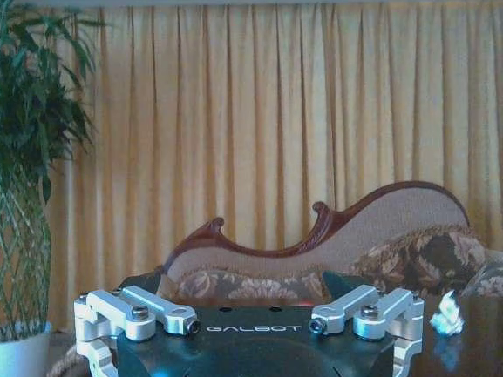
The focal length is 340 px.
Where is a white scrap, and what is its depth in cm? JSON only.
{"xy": [447, 315], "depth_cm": 50.2}
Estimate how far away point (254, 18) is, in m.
2.373
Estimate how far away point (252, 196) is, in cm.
237.2
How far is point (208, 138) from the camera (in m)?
2.375
